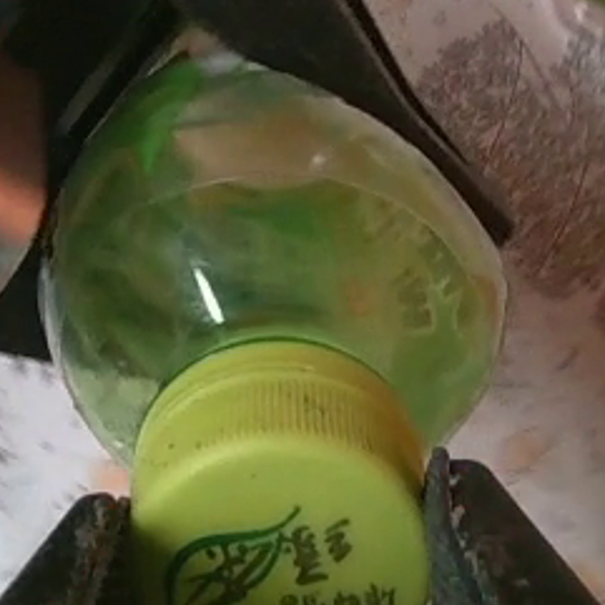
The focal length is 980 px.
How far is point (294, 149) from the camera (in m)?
0.131
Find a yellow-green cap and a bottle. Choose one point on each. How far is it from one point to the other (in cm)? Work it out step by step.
Yellow-green cap: at (330, 558), depth ≈ 7.2 cm
Bottle: at (274, 289), depth ≈ 12.2 cm
Difference across the image ≈ 1.6 cm
Depth difference = 12.2 − 7.2 = 5.0 cm
Total distance = √(difference across the image² + depth difference²) = √(1.6² + 5.0²) = 5.2 cm
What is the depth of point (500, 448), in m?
0.315
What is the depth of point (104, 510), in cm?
9.0
